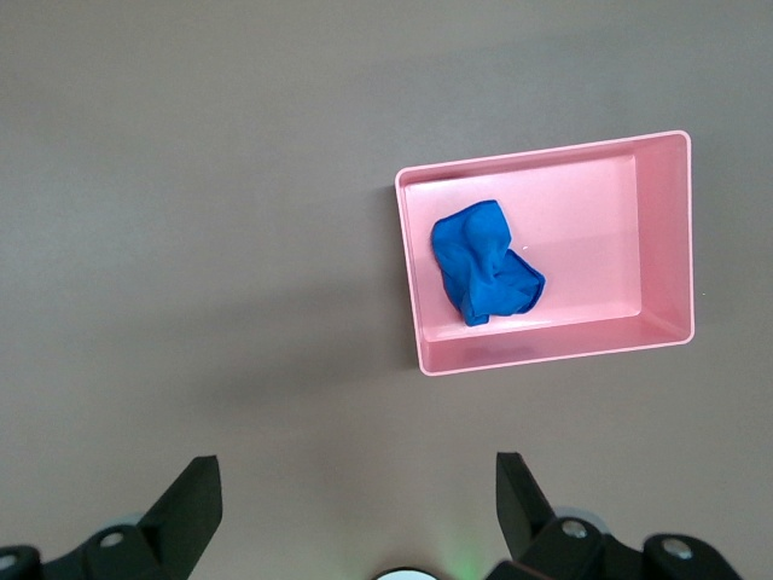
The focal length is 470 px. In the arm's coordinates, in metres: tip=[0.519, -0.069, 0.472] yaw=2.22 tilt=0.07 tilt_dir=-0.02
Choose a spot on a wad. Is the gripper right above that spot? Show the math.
Wad: at (483, 260)
Where the gripper would land: (392, 277)
Offset right in the picture ≈ 0.110 m
Offset up in the picture ≈ 0.028 m
Picture right, in the arm's axes = (cos(yaw), sin(yaw)) = (cos(2.22), sin(2.22)) = (-0.605, 0.797)
Picture up, in the arm's axes = (-sin(yaw), cos(yaw)) = (-0.797, -0.605)
Move = offset right × picture right + offset up × picture up = 0.110 × (-0.605, 0.797) + 0.028 × (-0.797, -0.605) = (-0.089, 0.071) m
New position = tip + move = (0.519, -0.069) + (-0.089, 0.071) = (0.430, 0.002) m
Distance to move = √((-0.089)² + 0.071²) = 0.114 m
Lined up (within 0.02 m)? 0.114 ≥ 0.02, so no
